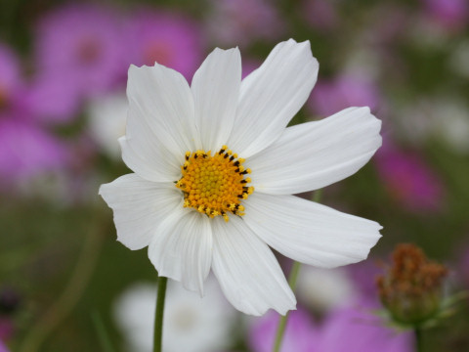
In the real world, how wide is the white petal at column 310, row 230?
About 1.4 cm.

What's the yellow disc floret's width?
About 1.7 cm.

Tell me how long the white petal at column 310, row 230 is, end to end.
About 2.9 cm.

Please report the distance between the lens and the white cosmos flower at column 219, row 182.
About 29.6 cm.

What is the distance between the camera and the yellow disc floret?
About 29.5 cm.

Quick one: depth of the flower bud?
About 32.8 cm.

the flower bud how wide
About 2.1 cm.

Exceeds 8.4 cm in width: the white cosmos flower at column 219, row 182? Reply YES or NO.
NO.

